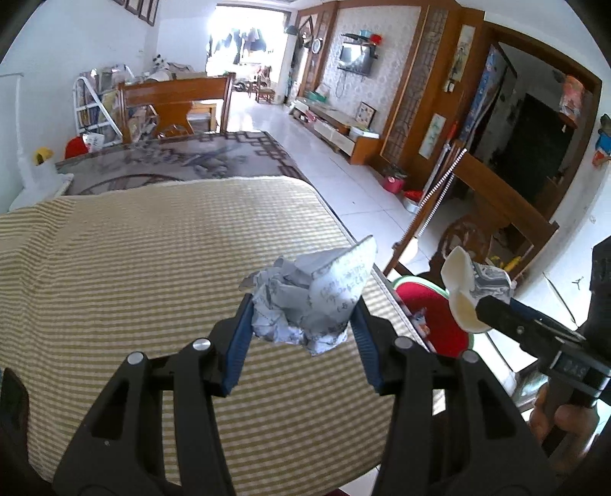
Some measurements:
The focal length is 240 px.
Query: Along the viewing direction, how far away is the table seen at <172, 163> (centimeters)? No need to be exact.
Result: The distance between the lens and the table seen at <172, 163> is 50 cm.
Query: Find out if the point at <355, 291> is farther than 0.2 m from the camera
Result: No
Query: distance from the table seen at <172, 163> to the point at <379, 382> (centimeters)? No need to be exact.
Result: As the crow flies, the table seen at <172, 163> to the point at <379, 382> is 61 cm.
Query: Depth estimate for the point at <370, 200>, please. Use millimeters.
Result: The point at <370, 200> sits 2076 mm from the camera.
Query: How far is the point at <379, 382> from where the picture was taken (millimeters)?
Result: The distance between the lens and the point at <379, 382> is 62 mm.
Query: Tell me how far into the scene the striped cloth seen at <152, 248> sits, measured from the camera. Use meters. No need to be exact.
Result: The camera is separated from the striped cloth seen at <152, 248> by 0.31 m.
